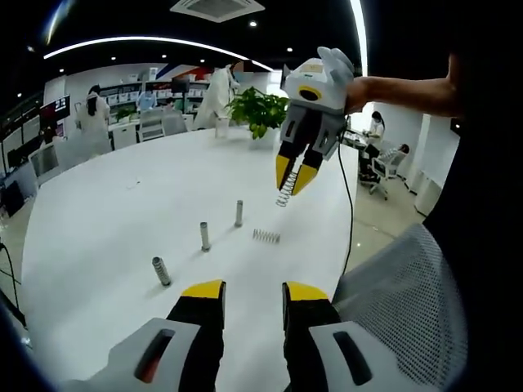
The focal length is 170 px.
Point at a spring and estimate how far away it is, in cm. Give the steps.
Location: (286, 192)
Edges: (280, 205), (294, 171)
Size in the image = √((294 − 280)² + (205 − 171)²) = 37 px
Physical size ≈ 5.2 cm
Distance = focal length × physical size / size in the image = 170 × 5.2 / 37 = 23.9 cm
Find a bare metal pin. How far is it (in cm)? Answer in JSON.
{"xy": [206, 247], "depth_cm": 28.1}
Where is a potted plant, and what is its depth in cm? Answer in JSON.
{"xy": [257, 108], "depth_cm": 75.1}
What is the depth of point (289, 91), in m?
0.180
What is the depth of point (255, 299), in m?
0.220
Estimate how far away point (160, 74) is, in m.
3.737
